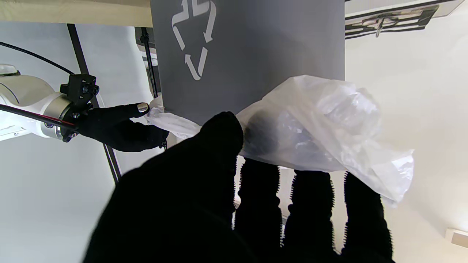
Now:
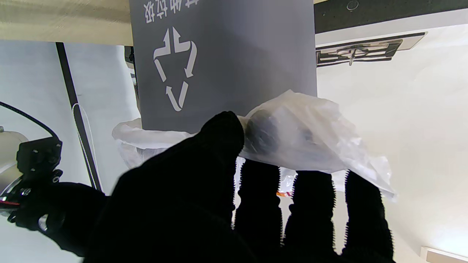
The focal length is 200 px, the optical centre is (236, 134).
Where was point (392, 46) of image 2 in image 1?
[427, 13]
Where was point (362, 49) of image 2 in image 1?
[392, 18]
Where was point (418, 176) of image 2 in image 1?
[447, 156]
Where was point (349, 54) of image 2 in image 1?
[376, 25]
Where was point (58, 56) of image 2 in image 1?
[70, 37]
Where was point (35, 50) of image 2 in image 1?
[49, 34]
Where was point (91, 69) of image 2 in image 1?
[103, 53]
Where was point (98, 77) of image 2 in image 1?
[110, 61]
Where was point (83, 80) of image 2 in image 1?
[96, 64]
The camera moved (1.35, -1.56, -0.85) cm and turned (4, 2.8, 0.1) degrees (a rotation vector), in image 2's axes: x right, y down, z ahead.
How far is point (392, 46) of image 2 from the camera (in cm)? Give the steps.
In image 1: (427, 13)
Lens distortion: too large to triangulate
Depth by eye ≈ 33.1 cm
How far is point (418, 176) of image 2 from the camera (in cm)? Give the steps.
In image 1: (447, 156)
Lens distortion: too large to triangulate
Depth by eye ≈ 35.2 cm
